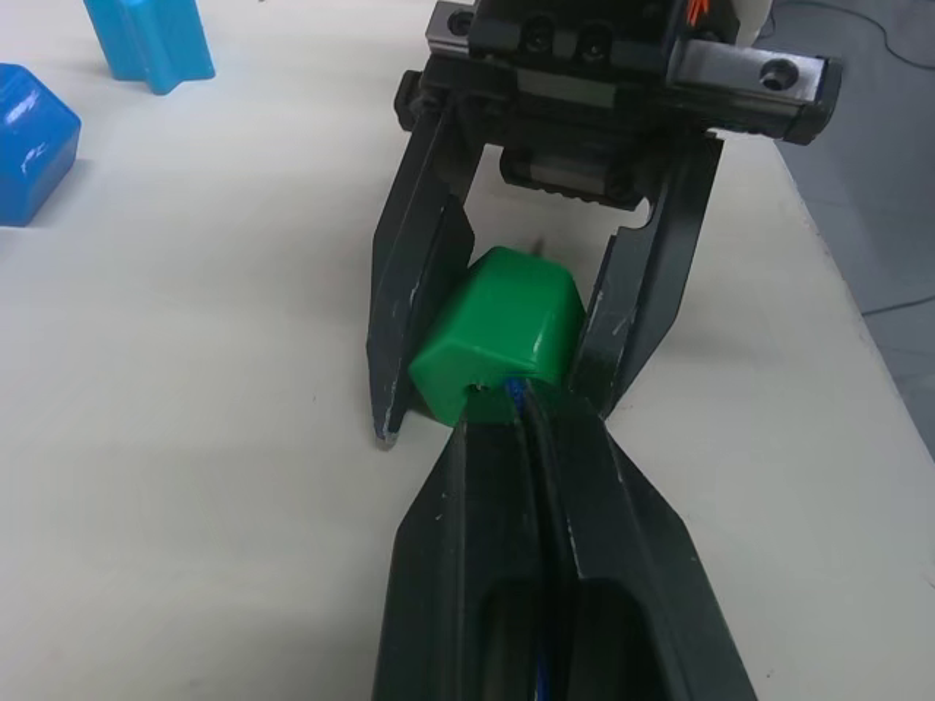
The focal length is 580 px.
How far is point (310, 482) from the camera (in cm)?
11.0
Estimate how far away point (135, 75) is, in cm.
19.8
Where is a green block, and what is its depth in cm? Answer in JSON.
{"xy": [512, 324], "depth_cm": 11.2}
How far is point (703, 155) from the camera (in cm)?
11.7
